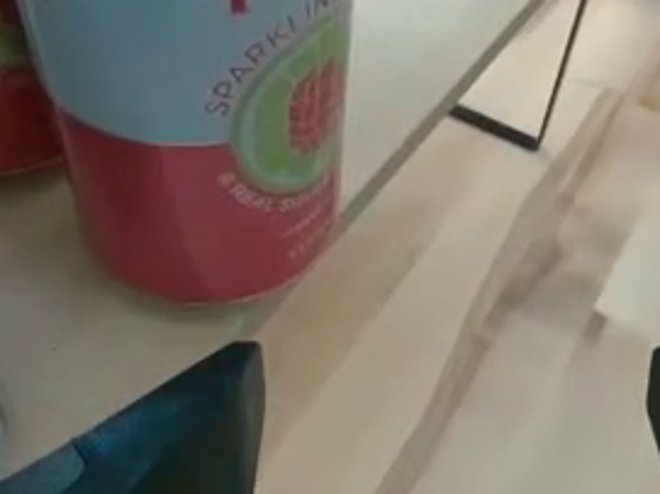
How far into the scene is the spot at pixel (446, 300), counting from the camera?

The spot at pixel (446, 300) has a depth from the camera of 38.7 centimeters.

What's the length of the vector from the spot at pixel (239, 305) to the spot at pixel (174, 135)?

In the real scene, the spot at pixel (239, 305) and the spot at pixel (174, 135) are separated by 6.2 centimeters, point to point.

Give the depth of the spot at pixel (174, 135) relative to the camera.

The estimated depth of the spot at pixel (174, 135) from the camera is 14.8 centimeters.

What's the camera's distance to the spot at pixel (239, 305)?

The distance between the camera and the spot at pixel (239, 305) comes out to 19.8 centimeters.

